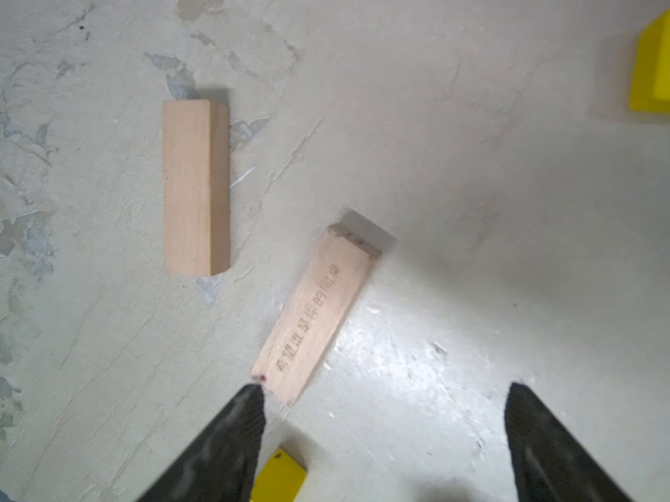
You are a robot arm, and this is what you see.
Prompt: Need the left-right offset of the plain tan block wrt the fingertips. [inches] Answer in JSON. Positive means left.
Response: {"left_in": 3.3}

